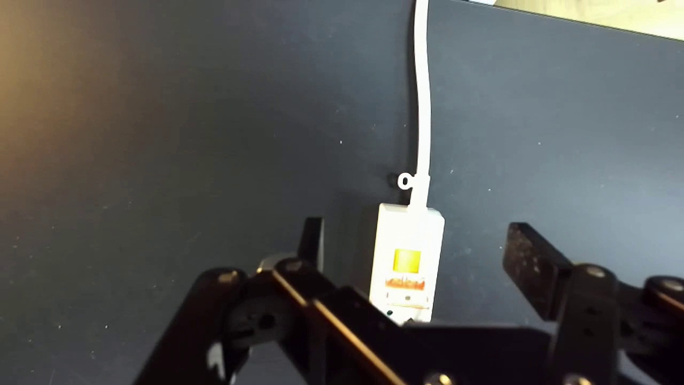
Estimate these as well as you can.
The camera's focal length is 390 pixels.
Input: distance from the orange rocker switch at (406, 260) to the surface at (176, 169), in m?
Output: Just about 0.215 m.
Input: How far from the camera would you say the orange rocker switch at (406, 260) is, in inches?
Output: 12.6 in.
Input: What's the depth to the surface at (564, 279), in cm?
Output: Roughly 12.6 cm.
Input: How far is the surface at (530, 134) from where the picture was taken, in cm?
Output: 33.1 cm from the camera.
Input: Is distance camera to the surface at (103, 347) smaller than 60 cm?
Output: yes
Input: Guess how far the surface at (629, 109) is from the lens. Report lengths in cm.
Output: The camera is 32.5 cm from the surface at (629, 109).
